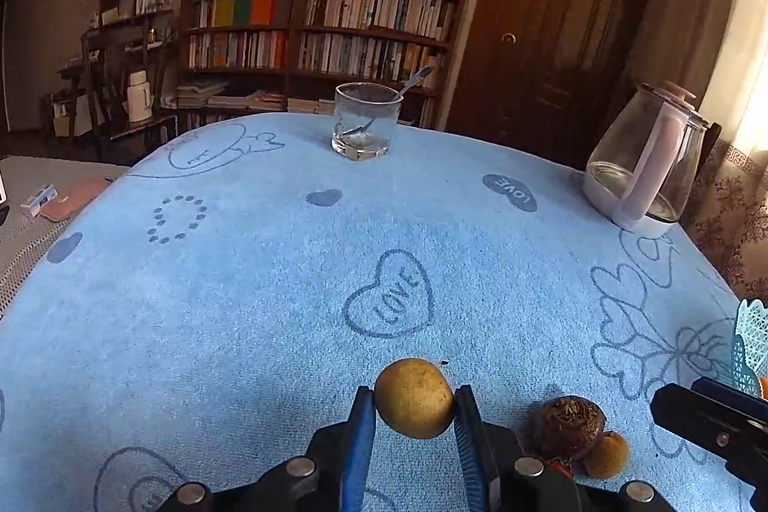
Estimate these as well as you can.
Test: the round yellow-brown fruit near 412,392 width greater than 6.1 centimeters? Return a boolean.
False

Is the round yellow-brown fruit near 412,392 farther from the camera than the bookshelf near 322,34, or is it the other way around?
The bookshelf

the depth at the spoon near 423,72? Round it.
0.32 meters

